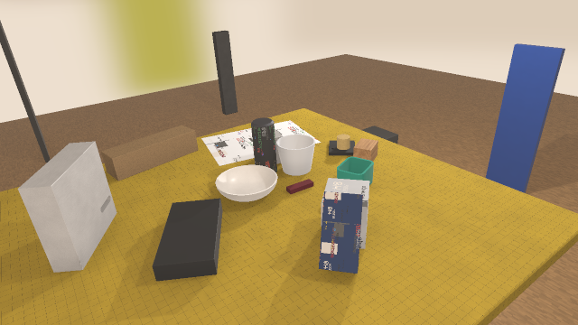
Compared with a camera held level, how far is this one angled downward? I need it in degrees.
27 degrees

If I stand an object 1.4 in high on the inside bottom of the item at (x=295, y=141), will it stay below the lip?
yes

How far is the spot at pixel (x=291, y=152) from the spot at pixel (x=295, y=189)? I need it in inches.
3.6 in

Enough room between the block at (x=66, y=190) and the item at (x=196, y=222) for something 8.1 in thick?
no

